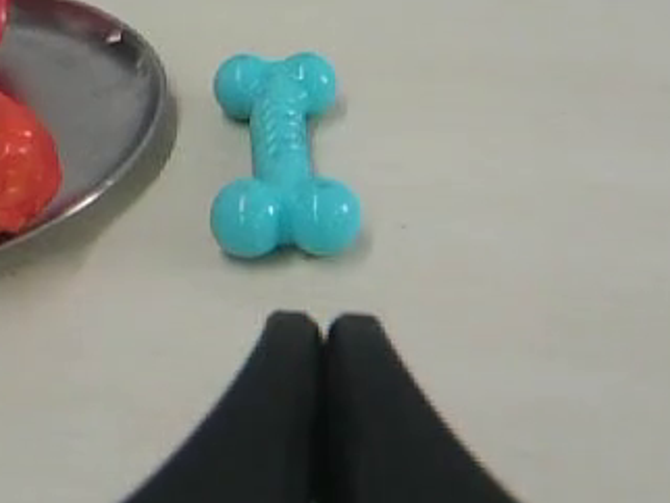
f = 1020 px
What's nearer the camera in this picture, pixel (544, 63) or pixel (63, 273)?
pixel (63, 273)
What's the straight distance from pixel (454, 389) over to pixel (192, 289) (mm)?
107 millimeters
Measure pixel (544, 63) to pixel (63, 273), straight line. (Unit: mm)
283 millimeters
